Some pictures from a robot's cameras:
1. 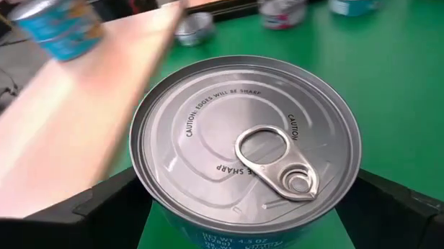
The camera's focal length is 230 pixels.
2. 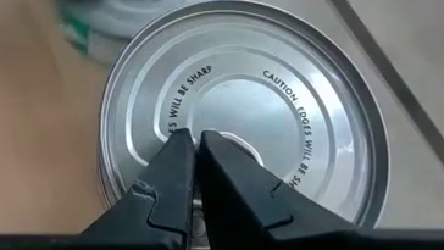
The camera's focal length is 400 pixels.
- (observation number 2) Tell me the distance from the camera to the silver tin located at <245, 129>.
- 4.7 in
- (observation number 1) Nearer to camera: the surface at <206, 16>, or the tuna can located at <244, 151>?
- the tuna can located at <244, 151>
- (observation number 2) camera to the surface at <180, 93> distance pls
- 4.6 in
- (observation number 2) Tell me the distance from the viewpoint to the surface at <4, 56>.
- 6.2 in
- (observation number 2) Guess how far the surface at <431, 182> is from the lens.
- 56.2 in
